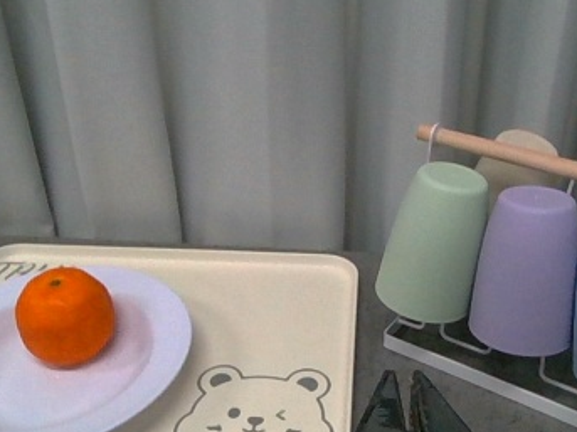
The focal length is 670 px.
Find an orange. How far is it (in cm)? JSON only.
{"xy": [66, 315], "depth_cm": 50.6}
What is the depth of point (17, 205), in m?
0.708
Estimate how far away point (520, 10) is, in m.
0.614
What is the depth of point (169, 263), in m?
0.685
